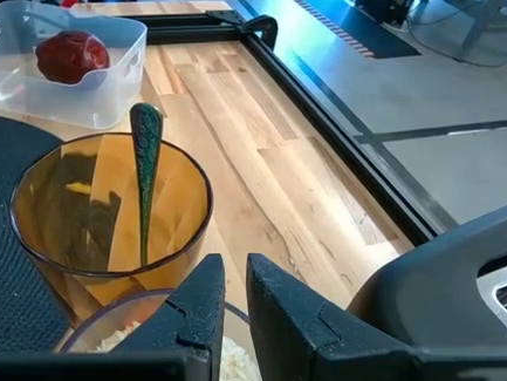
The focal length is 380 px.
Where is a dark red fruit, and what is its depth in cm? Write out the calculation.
Pixel: (72, 55)
Opposite edges: (40, 72), (100, 42)
Size in pixels = √((100 − 40)² + (72 − 42)²) = 67 px
Actual size ≈ 8.3 cm
Depth = focal length × actual size / size in pixels = 380 × 8.3 / 67 = 47.1 cm
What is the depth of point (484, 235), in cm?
17.1
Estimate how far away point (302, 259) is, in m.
0.357
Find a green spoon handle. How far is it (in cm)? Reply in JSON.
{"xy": [145, 152], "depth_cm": 20.0}
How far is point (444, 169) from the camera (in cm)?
188.8
